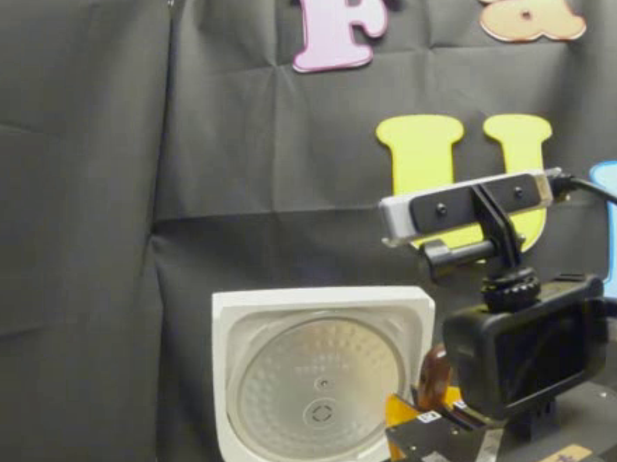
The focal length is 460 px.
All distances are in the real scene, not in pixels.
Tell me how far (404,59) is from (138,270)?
0.831m

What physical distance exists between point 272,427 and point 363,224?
1.783ft

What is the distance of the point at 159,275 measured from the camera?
1.005 meters

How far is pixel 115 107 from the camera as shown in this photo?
3.151ft

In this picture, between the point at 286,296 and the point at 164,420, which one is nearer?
the point at 286,296

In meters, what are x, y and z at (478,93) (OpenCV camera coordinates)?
(0.377, -0.353, 0.899)

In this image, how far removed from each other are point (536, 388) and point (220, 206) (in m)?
0.893

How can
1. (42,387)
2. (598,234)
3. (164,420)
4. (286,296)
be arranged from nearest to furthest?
(286,296)
(42,387)
(598,234)
(164,420)

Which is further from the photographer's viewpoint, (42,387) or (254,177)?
(254,177)

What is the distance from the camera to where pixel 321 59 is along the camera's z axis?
1.031 metres

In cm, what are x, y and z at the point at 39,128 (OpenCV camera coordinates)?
(-52.9, -25.4, 76.5)

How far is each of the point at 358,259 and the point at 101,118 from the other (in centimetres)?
67.9

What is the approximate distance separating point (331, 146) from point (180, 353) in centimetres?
63.7

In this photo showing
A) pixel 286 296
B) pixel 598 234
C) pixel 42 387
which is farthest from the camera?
pixel 598 234

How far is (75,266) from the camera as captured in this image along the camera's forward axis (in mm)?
809

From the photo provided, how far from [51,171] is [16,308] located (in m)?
0.318

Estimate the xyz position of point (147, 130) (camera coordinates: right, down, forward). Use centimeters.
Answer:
(-39.1, -29.3, 104.2)

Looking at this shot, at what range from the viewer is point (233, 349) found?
44.1 cm

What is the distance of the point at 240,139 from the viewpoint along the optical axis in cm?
103.5

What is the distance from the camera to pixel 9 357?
637 mm

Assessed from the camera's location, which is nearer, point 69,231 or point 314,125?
point 69,231

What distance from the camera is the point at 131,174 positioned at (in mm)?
981

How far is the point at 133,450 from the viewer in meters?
0.830
